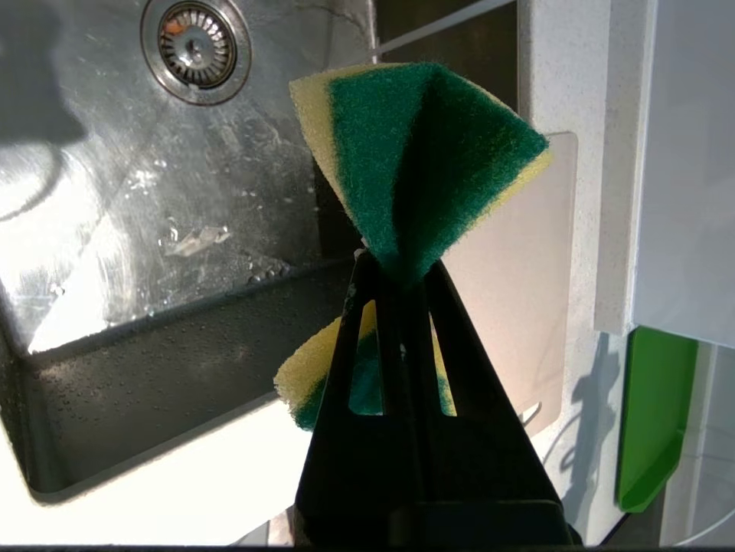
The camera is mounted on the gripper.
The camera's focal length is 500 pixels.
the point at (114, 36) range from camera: 0.456 metres
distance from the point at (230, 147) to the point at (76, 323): 0.239 metres
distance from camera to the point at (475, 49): 0.549 metres
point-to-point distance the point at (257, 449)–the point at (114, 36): 0.391 metres
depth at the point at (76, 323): 0.470 metres
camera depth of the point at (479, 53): 0.547 metres
